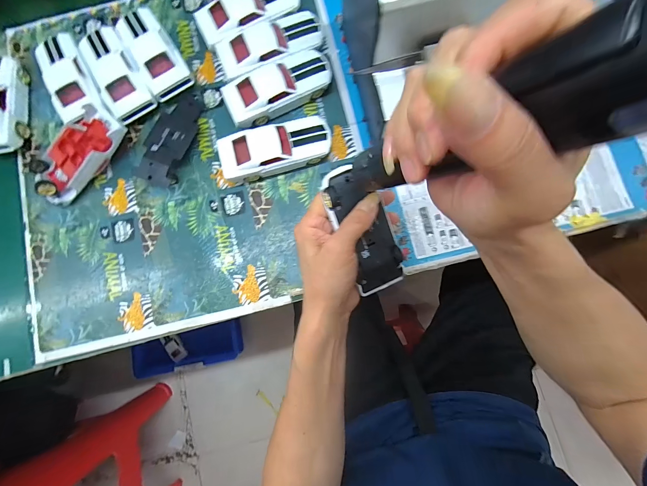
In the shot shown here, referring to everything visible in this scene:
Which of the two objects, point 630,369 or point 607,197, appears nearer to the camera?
point 630,369

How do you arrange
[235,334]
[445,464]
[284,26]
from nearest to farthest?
1. [445,464]
2. [284,26]
3. [235,334]

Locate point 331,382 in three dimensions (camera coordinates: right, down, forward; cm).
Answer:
(0.8, 14.1, 28.9)

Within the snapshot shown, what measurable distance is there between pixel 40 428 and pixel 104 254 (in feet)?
2.339

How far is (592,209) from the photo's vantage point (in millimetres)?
326

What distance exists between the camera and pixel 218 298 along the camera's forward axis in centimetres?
33.8

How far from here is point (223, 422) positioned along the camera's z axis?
1013 mm

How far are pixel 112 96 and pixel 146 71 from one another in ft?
0.165

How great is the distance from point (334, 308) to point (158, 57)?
36.4 centimetres

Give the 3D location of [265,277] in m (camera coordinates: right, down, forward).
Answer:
(-0.068, 0.041, 0.339)

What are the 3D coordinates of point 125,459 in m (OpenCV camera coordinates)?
(-0.563, 0.616, 0.812)

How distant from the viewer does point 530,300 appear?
0.689ft

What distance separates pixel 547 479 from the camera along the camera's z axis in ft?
0.928

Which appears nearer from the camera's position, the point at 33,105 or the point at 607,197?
the point at 607,197

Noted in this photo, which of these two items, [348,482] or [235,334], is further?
[235,334]

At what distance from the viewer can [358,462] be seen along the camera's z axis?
349mm

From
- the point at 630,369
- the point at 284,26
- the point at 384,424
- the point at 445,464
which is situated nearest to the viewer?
the point at 630,369

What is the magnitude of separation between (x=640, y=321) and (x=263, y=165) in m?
0.365

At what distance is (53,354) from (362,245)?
1.278ft

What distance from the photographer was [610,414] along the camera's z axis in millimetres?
234

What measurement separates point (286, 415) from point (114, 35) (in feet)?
1.634

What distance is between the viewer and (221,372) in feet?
3.279

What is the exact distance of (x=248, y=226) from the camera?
0.347 metres
